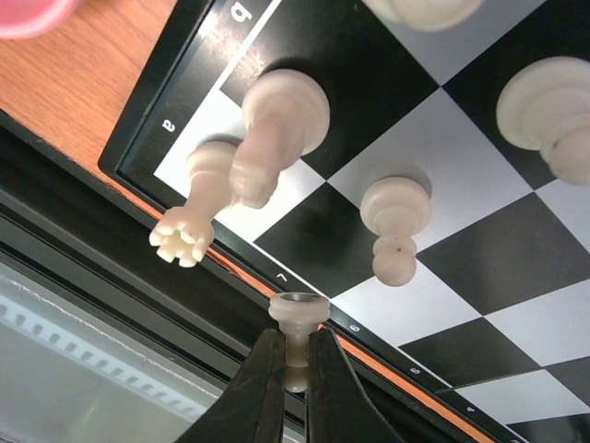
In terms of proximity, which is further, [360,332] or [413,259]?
[360,332]

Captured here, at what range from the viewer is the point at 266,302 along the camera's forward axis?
0.188 m

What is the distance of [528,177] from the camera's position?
75 mm

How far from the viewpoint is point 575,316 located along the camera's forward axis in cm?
9.7

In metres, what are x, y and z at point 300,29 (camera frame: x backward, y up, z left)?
(-0.066, 0.035, -0.001)

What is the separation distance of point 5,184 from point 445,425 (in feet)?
0.897

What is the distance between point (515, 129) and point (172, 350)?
200 mm

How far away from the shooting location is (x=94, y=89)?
0.335ft

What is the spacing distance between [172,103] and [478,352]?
117 millimetres

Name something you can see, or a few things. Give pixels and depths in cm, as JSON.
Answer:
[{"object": "knight", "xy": [272, 129], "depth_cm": 5.3}, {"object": "small white pawn", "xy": [298, 318], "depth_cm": 8.7}, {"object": "white rook", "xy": [198, 208], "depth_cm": 7.3}]

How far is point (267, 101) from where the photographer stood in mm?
65

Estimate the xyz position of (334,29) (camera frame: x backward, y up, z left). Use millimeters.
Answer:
(-65, 35, -7)

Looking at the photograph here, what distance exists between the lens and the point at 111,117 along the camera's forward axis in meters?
0.107

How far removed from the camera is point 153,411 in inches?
10.58

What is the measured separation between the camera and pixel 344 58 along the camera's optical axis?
0.222ft

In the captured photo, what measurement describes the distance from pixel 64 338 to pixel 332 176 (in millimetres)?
216

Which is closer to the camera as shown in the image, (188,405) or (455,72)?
(455,72)

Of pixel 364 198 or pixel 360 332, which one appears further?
pixel 360 332
